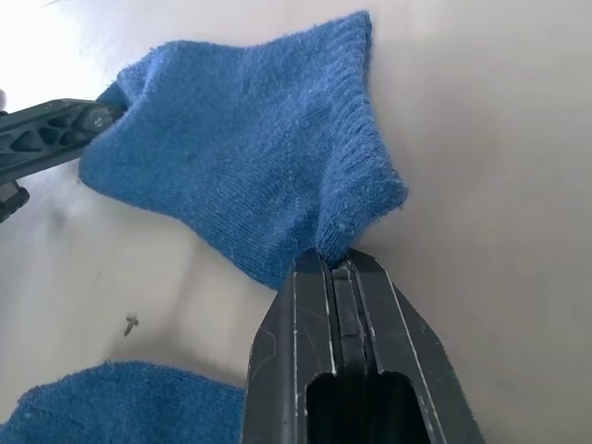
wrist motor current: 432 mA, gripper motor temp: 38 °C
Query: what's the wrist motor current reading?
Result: The wrist motor current is 432 mA.
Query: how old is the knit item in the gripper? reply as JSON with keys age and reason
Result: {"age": null, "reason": "can't tell the age from a photo"}
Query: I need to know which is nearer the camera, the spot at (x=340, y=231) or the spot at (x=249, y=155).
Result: The spot at (x=340, y=231), it seems.
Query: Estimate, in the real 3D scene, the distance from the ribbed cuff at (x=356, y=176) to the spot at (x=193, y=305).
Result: They're about 0.073 m apart.
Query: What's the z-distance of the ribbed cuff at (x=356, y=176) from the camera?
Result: Close to 0.085 m.
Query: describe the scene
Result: A blue knit sock-like item is held at its open end by the dark gripper in the foreground, while another black gripper touches it at the left. More blue knit fabric lies at the bottom left. The surface underneath is pale, with a small dark bit of debris on it.
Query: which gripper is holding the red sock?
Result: No red sock here, it's blue.
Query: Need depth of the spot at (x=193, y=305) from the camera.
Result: I'd estimate 0.123 m.
